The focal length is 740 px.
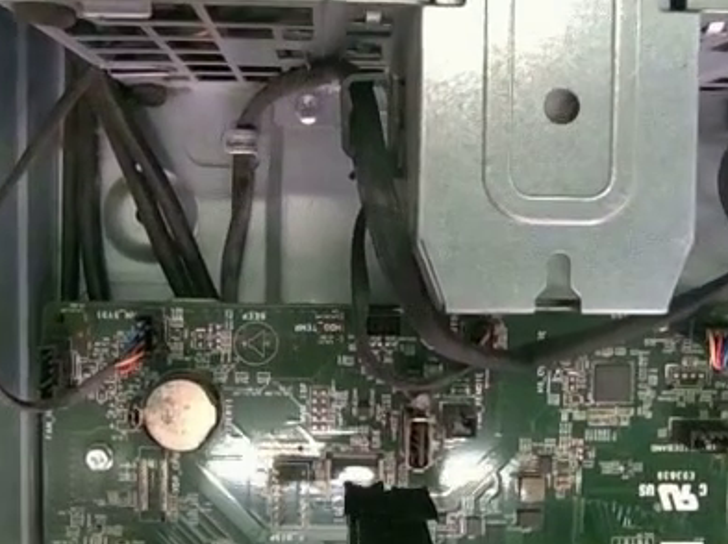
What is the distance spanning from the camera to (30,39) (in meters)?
0.193

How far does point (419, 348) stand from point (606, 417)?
5.9 cm

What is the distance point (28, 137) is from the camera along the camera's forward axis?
193 mm

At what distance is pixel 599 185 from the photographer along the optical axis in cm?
12.6

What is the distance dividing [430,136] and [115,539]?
15.6 cm

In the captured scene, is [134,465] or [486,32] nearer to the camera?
[486,32]

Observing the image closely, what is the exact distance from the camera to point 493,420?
0.705ft

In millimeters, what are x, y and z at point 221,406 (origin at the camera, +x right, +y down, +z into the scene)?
(-41, 38, 209)

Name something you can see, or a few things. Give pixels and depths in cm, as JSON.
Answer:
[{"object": "coin battery", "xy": [178, 411], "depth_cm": 20.3}]

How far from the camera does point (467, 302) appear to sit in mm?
127

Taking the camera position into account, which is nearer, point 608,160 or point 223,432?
point 608,160

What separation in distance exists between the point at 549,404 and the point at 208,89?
13.7 cm

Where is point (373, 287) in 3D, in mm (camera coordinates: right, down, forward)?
(3, 5, 217)

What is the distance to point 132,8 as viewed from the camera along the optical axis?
0.127 meters

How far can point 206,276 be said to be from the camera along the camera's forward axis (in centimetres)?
21.8

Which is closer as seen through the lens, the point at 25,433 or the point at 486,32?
the point at 486,32

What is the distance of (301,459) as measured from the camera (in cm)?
21.3
